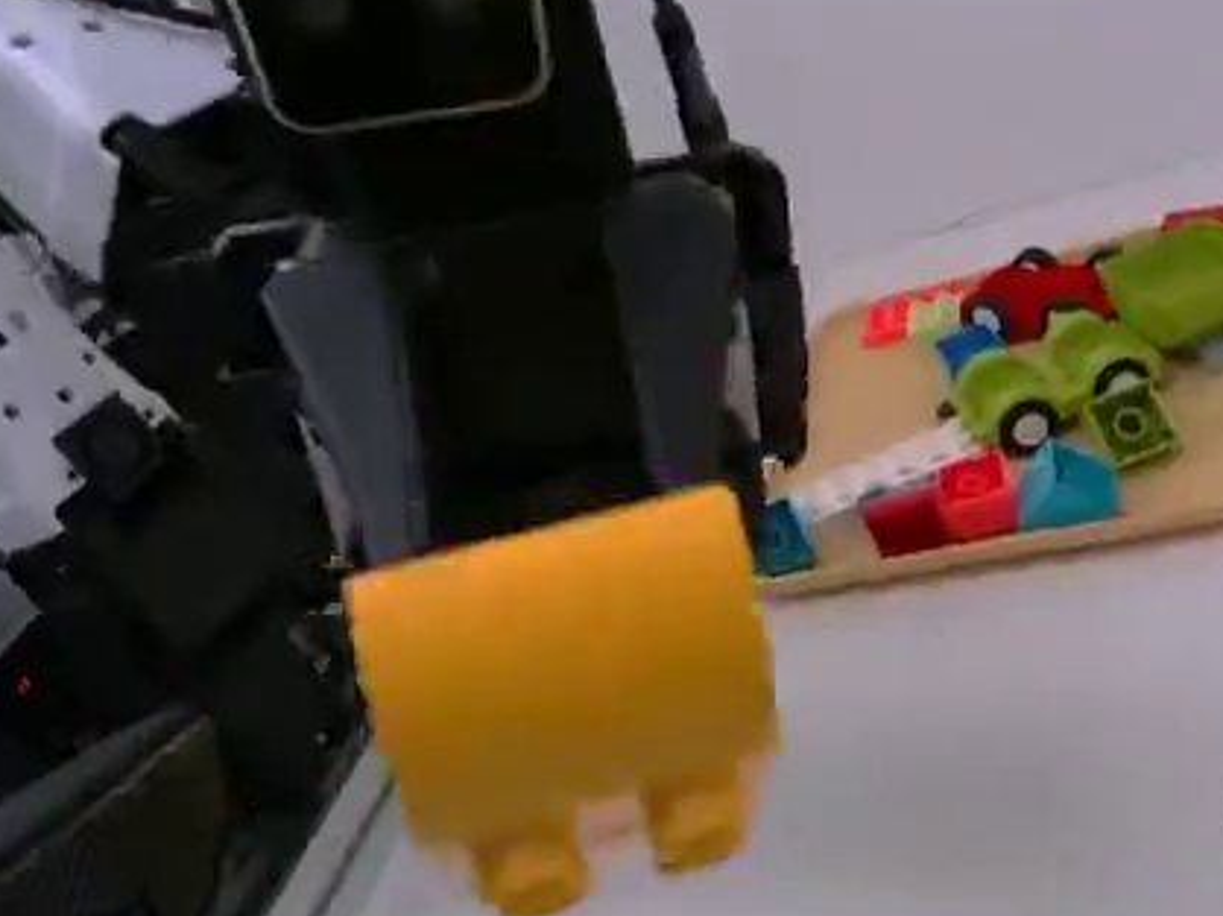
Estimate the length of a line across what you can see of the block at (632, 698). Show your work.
Real size ≈ 3.3 cm
Endpoints: (387, 761), (773, 663)
Apparent size = √((773 - 387)² + (761 - 663)²) = 398 px
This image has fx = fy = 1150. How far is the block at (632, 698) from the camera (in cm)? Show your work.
Distance from the camera = focal length · real size / apparent size = 1150 · 3.3 / 398 = 9.5 cm
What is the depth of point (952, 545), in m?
0.507
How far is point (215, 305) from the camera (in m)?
0.197
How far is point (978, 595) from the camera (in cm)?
48.8
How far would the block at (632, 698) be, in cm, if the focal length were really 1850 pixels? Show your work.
Distance from the camera = focal length · real size / apparent size = 1850 · 3.3 / 398 = 15.3 cm
